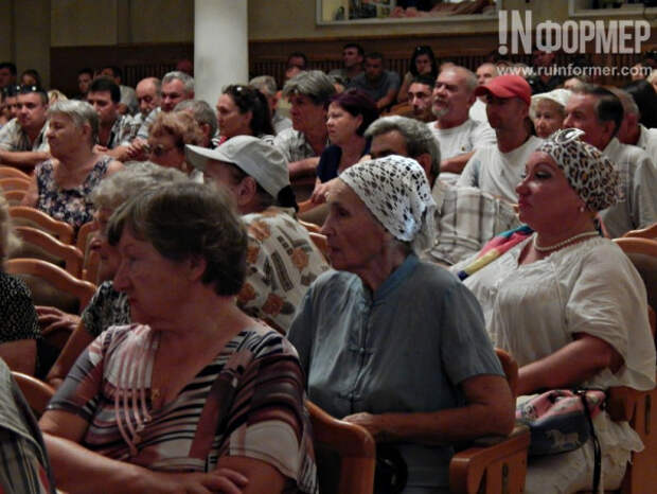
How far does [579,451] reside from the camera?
288cm

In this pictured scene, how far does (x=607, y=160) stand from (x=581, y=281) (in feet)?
1.23

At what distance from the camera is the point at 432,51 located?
13.6 m

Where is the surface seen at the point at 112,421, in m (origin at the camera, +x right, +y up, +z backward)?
(-0.39, -0.31, -2.03)

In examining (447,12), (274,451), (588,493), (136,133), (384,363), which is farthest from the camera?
(447,12)

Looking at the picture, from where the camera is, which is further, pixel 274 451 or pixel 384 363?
pixel 384 363

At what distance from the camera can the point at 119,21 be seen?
1566 cm

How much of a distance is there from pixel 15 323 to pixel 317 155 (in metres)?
3.84

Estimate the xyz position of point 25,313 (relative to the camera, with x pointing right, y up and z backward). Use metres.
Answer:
(-0.78, -0.17, -2.90)

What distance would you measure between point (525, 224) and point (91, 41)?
13042 millimetres

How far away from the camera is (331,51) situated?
47.0ft

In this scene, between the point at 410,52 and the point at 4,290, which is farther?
the point at 410,52

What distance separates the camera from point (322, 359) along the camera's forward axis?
102 inches

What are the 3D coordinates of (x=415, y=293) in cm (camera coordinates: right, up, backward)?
(19, -10, -249)

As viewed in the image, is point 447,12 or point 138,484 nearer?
point 138,484

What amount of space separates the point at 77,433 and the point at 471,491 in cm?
81

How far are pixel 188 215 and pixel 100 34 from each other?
14.3 m

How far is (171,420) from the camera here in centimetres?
197

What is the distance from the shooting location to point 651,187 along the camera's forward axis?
16.4 ft

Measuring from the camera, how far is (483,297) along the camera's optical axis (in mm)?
3332

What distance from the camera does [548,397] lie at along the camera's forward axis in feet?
9.32

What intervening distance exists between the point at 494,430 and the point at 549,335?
71cm

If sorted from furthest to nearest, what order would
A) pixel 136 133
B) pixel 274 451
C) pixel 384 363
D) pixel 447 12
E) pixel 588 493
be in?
pixel 447 12 → pixel 136 133 → pixel 588 493 → pixel 384 363 → pixel 274 451
